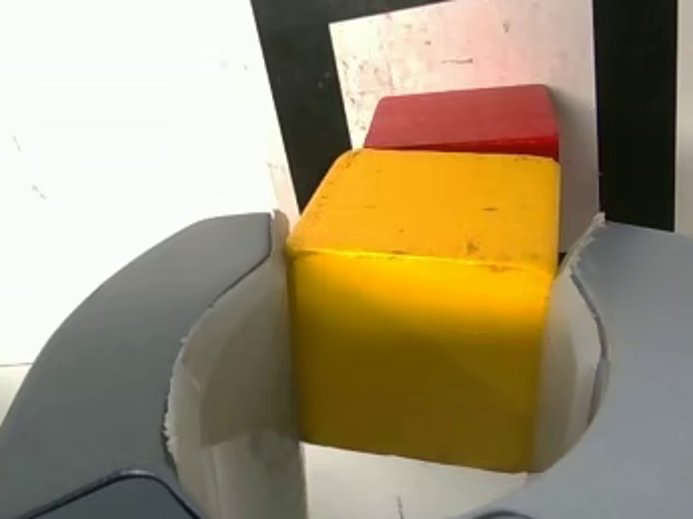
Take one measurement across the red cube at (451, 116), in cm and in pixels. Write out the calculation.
True size ≈ 4.3 cm
Endpoints: (375, 112), (559, 122)
Size in pixels = √((559 - 375)² + (122 - 112)²) = 184 px
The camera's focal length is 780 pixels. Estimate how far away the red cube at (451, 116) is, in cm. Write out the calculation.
Distance = focal length · true size / size in pixels = 780 · 4.3 / 184 = 18.2 cm
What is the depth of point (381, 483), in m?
0.267
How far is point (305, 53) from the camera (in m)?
0.197
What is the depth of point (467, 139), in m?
0.162
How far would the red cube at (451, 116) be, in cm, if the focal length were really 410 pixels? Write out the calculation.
Distance = focal length · true size / size in pixels = 410 · 4.3 / 184 = 9.6 cm
